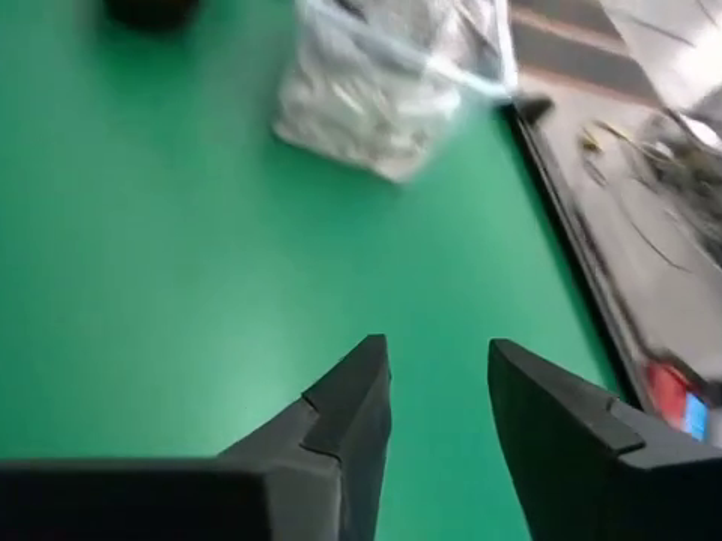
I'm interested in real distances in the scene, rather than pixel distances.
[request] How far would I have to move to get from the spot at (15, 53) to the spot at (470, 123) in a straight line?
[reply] I'd say 45.5 centimeters.
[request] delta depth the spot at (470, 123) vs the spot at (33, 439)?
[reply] It's 32.4 centimeters farther away.
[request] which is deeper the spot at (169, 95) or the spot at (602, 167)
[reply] The spot at (602, 167) sits farther back.
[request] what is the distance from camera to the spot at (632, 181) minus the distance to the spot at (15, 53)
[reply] About 217.9 centimeters further away.
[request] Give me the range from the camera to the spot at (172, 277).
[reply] The camera is 35.6 centimeters from the spot at (172, 277).
